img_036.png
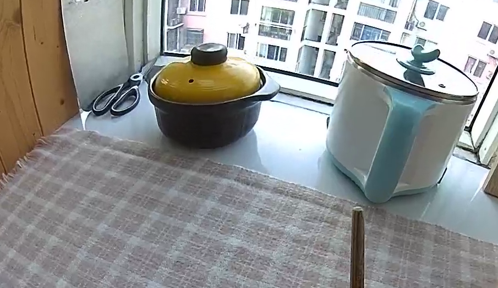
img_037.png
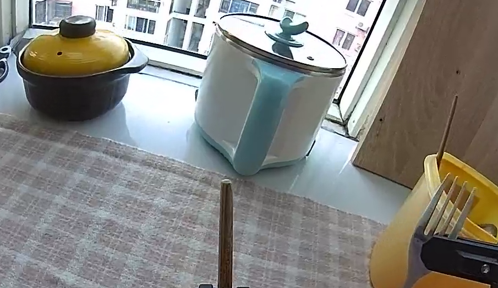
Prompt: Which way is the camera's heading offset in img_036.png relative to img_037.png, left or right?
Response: left

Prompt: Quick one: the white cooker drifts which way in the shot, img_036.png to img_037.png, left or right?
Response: left

